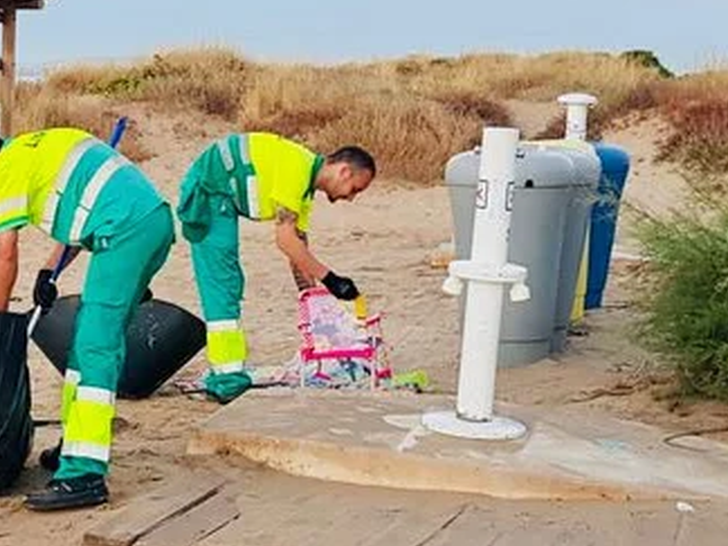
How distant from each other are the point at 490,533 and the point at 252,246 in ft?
35.9

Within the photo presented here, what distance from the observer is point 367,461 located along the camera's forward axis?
22.6ft

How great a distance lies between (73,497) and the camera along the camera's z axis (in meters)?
6.53

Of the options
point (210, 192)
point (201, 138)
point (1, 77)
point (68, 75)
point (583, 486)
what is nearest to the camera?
point (583, 486)

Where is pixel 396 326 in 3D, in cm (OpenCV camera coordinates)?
(21, 37, 1141)

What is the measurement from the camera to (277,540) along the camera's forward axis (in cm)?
605

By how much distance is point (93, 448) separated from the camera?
21.7 feet

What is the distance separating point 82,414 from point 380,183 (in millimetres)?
14883

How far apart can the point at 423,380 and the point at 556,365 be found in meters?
1.06

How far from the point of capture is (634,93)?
26.3m

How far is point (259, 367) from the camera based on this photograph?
9.85 metres

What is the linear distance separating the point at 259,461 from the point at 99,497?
2.81 ft

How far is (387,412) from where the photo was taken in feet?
25.1

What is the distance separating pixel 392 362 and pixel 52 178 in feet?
12.0

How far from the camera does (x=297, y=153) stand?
346 inches

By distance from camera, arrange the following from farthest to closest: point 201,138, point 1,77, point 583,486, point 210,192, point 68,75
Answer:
point 68,75, point 201,138, point 1,77, point 210,192, point 583,486

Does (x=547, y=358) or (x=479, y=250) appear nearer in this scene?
(x=479, y=250)

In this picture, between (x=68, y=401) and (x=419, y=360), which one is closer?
(x=68, y=401)

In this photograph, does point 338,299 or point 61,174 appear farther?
point 338,299

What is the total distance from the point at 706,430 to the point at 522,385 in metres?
1.38

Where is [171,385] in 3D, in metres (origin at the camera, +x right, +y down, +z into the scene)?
(-1.07, 0.63, 9.24)

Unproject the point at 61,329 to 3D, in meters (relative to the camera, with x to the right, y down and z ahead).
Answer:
(-1.59, 0.30, 8.67)

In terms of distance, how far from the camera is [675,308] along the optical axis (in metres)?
8.41
